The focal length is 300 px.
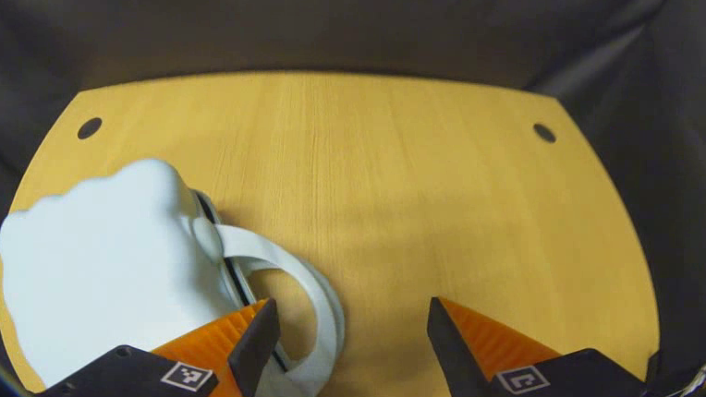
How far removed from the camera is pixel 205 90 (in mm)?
469

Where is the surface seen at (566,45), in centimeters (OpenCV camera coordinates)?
(45.4, -36.4, 42.2)

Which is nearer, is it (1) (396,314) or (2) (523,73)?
(1) (396,314)

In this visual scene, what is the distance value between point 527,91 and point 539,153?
0.218 metres

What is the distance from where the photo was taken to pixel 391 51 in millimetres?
464

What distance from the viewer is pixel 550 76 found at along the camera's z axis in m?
0.508

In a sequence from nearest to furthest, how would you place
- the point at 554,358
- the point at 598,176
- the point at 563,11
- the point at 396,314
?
1. the point at 554,358
2. the point at 396,314
3. the point at 563,11
4. the point at 598,176

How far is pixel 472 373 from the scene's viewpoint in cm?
8.1

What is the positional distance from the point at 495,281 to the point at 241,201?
13.39 inches

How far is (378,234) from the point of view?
0.350 meters

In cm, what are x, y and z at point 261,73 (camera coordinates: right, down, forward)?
(-17.5, -26.9, 49.8)

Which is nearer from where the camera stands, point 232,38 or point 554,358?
point 554,358

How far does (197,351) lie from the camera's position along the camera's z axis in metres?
0.092

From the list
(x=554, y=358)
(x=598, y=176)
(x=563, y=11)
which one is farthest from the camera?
(x=598, y=176)

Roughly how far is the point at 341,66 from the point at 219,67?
23.1 cm

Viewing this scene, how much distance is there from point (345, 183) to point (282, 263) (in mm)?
170

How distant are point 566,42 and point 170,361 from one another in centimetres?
75.2

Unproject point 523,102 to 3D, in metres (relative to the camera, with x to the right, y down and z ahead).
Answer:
(0.392, -0.249, 0.565)

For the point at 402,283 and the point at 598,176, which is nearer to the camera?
the point at 402,283

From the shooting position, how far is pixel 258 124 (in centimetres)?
43.3

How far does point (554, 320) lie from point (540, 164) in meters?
0.309

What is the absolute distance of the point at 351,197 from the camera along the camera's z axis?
37.6 centimetres

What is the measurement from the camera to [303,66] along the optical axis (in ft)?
1.595
